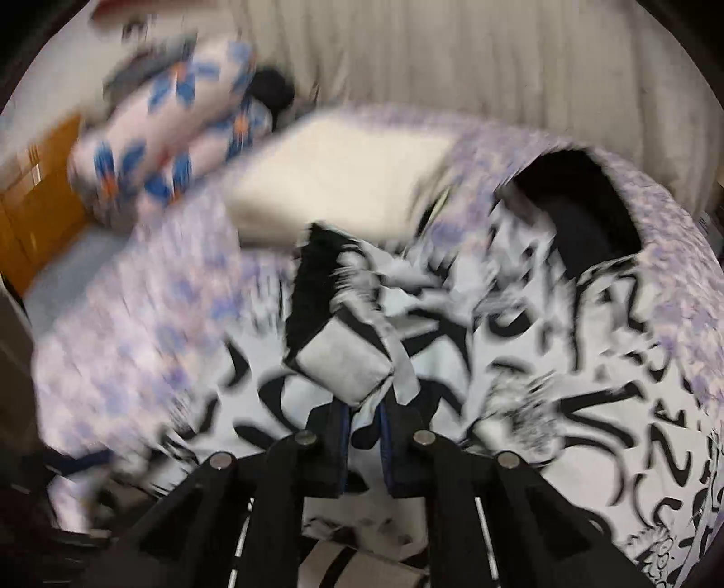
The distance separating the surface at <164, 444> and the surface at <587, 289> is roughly 46.0 cm.
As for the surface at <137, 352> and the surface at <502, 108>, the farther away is the surface at <502, 108>.
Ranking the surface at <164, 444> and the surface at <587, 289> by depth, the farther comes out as the surface at <587, 289>.
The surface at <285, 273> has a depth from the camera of 33.9 cm.
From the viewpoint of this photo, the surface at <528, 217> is 33.4 cm away.
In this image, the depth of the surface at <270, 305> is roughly 29.3 cm.
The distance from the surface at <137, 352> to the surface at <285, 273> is 23.4 cm.
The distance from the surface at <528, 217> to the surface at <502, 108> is 97.1 cm.
